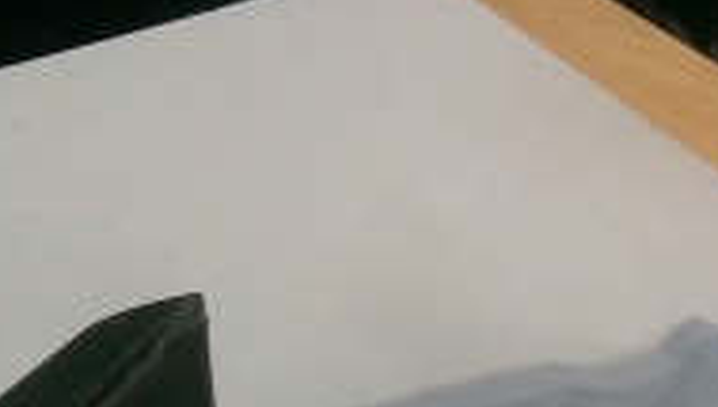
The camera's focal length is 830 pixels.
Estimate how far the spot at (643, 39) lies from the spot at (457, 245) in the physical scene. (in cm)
22.8 cm

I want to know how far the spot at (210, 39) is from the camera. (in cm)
43.9 cm

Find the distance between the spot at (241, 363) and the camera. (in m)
0.279 m

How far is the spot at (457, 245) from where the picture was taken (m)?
0.319 m

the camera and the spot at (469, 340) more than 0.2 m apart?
Yes

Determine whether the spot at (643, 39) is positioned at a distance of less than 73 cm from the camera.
Yes

